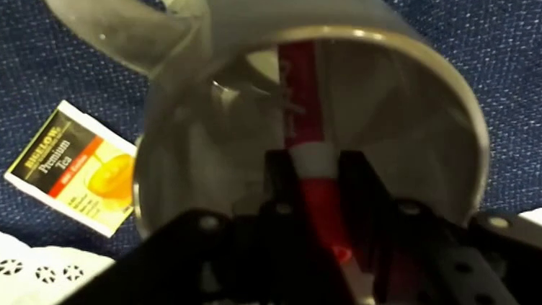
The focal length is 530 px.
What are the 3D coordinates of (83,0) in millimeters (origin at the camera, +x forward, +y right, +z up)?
(134, -50, 40)

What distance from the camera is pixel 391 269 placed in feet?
0.419

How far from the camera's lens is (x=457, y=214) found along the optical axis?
0.159 m

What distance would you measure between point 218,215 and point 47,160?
0.516 feet

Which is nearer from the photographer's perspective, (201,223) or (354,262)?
(201,223)

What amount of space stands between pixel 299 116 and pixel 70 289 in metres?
0.197

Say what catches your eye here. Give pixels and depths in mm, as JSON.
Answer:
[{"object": "red-pink marker", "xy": [301, 97], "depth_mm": 171}]

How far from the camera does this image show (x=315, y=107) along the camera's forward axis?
0.553 ft

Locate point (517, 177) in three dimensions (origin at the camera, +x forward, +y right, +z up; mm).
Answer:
(297, 130, -13)

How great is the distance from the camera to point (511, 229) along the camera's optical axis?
0.124 metres

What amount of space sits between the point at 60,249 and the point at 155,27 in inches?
7.15

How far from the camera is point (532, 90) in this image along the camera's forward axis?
0.880 feet

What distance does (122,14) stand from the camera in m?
0.136

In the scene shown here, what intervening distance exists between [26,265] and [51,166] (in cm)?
6.9

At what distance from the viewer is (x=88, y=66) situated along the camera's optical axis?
0.227 meters

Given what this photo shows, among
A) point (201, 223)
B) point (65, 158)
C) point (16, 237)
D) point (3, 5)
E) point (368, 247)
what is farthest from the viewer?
point (16, 237)

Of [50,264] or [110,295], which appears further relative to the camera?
[50,264]

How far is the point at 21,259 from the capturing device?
27.8 cm
